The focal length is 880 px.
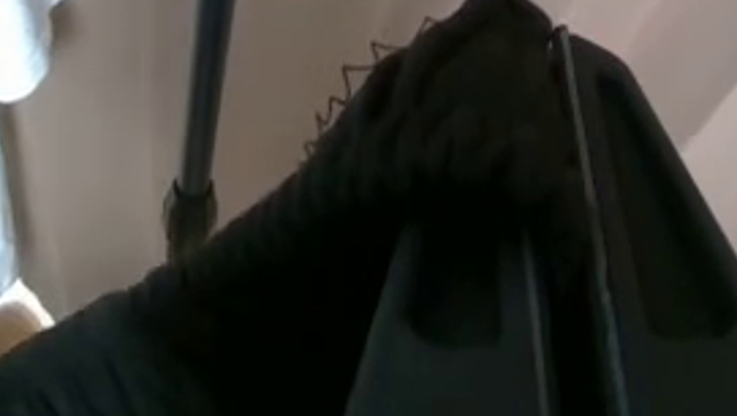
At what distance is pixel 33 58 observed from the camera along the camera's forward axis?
692 millimetres

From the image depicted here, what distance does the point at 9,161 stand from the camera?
0.990 metres

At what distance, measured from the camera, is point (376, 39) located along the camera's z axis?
0.770 metres

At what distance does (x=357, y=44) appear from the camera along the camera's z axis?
779 mm

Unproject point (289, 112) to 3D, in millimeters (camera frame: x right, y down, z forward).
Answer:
(-77, -97, 888)

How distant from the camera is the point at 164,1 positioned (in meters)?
0.847

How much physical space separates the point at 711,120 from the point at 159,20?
527 mm

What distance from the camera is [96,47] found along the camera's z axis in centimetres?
89.0

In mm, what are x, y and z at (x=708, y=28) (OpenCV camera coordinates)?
(261, -138, 645)

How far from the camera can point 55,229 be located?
1156 millimetres

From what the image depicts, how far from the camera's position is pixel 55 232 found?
1.162 metres

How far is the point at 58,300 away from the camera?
131.7 cm

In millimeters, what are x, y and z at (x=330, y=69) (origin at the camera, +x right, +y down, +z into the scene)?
(-34, -130, 816)
